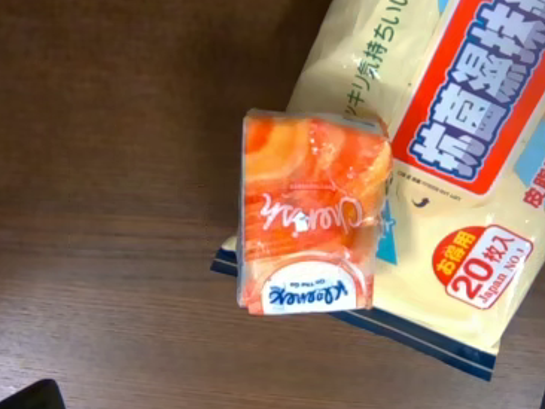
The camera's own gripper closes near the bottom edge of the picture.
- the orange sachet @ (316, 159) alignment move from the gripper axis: right: 4 millimeters / up: 20 millimeters
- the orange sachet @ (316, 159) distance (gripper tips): 96 millimeters
